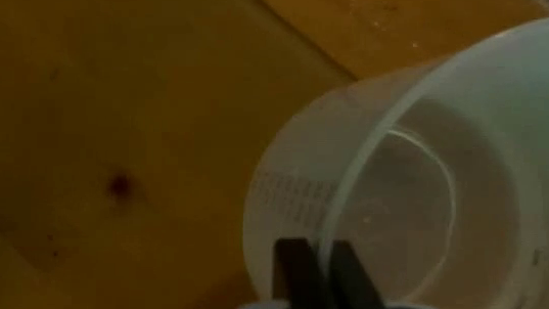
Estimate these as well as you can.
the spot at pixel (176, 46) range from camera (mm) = 342
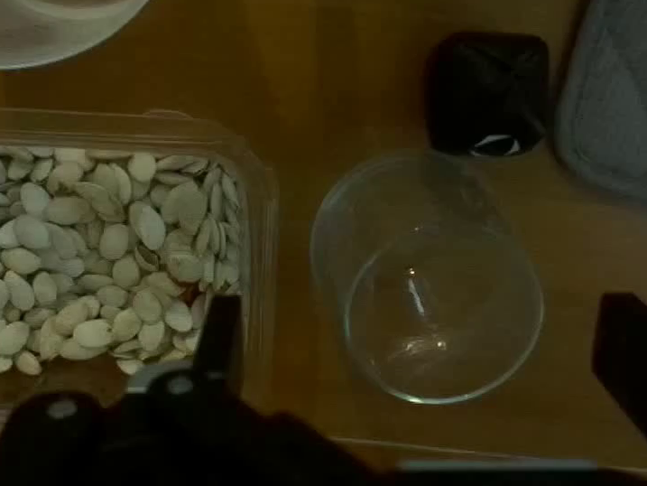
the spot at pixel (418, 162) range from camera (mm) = 313
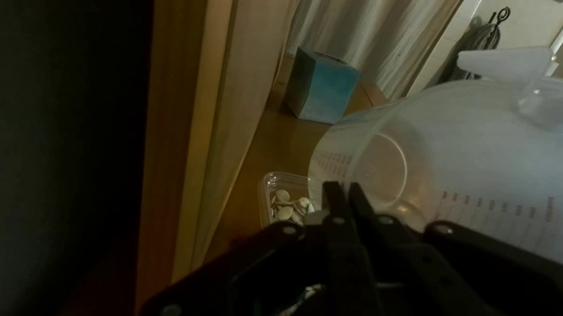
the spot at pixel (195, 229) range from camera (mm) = 239
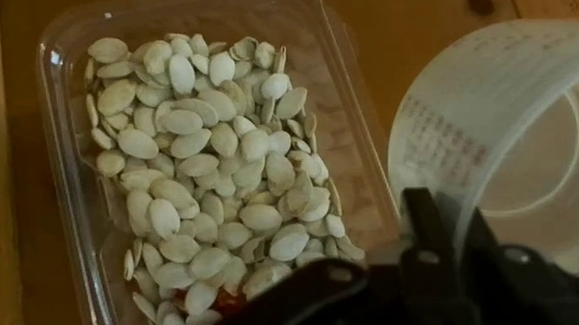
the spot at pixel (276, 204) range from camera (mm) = 312
